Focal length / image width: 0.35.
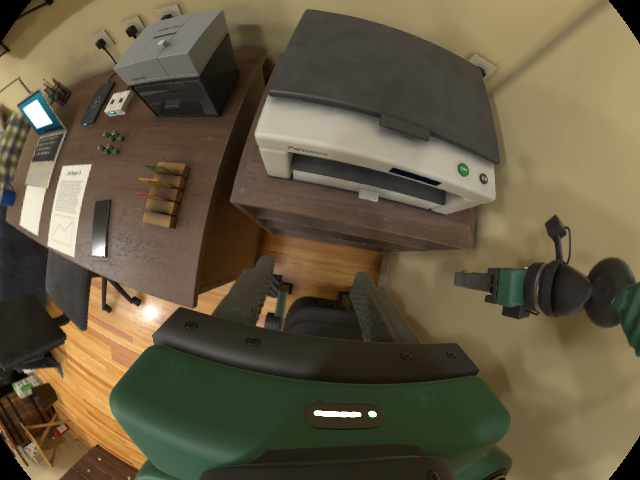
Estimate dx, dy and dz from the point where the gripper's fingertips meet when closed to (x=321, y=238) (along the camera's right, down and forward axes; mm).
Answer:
(12, -38, 913)

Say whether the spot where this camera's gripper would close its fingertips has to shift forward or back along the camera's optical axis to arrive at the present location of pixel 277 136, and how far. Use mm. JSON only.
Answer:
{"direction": "forward", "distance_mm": 101}

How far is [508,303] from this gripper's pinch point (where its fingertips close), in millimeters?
234

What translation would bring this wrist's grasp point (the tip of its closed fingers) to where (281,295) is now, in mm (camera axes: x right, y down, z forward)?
(-156, 201, 734)

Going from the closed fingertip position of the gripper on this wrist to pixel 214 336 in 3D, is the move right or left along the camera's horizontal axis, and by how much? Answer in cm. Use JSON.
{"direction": "left", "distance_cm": 2.7}

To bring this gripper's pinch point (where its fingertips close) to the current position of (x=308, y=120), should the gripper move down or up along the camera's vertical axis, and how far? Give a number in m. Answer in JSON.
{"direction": "up", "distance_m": 0.199}

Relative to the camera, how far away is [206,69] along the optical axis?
30.6cm

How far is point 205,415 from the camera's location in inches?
1.26

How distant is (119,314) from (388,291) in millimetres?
1683

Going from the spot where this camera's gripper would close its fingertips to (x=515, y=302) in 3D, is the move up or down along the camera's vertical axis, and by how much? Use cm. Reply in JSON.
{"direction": "down", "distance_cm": 4.4}

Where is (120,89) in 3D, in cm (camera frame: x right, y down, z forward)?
(-66.3, -50.0, 41.7)

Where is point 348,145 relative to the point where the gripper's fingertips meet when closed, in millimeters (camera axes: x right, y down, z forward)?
(44, -161, 108)

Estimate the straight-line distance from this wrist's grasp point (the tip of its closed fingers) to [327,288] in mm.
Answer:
1013

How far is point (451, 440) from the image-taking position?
32mm

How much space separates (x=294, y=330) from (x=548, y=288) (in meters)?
0.581

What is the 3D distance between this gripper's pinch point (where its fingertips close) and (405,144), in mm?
248

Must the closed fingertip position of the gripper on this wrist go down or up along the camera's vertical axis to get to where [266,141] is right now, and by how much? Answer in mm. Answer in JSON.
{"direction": "up", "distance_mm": 170}

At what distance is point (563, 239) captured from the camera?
9.65 inches

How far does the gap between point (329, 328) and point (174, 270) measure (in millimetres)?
433

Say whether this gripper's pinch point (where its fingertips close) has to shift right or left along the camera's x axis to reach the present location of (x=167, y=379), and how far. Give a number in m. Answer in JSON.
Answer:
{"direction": "left", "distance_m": 0.030}
